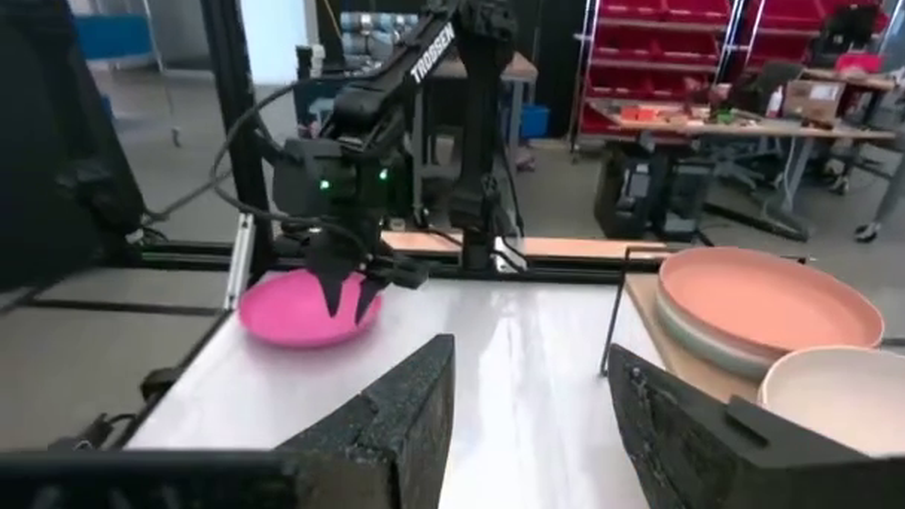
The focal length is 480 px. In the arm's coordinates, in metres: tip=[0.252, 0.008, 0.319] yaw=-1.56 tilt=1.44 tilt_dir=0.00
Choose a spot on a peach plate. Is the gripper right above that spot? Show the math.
Peach plate: pixel (868, 395)
Where the gripper would land: below the picture
Offset right in the picture ≈ 0.279 m
Offset up in the picture ≈ 0.176 m
Picture right, in the arm's axes = (cos(yaw), sin(yaw)) = (cos(-1.56), sin(-1.56)) = (0.011, -1.000)
Picture up, in the arm's axes = (-sin(yaw), cos(yaw)) = (1.000, 0.011)
Move = offset right * picture right + offset up * picture up = 0.279 * (0.011, -1.000) + 0.176 * (1.000, 0.011) = (0.179, -0.277) m
Target = tip + move = (0.252, 0.008) + (0.179, -0.277) = (0.431, -0.269) m
Distance to move = sqrt(0.179^2 + (-0.277)^2) = 0.330 m
Lined up (within 0.02 m)? 0.330 >= 0.02, so no
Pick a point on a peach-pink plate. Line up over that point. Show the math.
Peach-pink plate: pixel (776, 305)
Where the gripper would land: below the picture
Offset right in the picture ≈ 0.273 m
Offset up in the picture ≈ 0.292 m
Picture right, in the arm's axes = (cos(yaw), sin(yaw)) = (cos(-1.56), sin(-1.56)) = (0.011, -1.000)
Picture up, in the arm's axes = (-sin(yaw), cos(yaw)) = (1.000, 0.011)
Move = offset right * picture right + offset up * picture up = 0.273 * (0.011, -1.000) + 0.292 * (1.000, 0.011) = (0.295, -0.270) m
Target = tip + move = (0.252, 0.008) + (0.295, -0.270) = (0.547, -0.262) m
Distance to move = sqrt(0.295^2 + (-0.270)^2) = 0.400 m
Lined up before moving (within 0.02 m)? 0.400 >= 0.02, so no
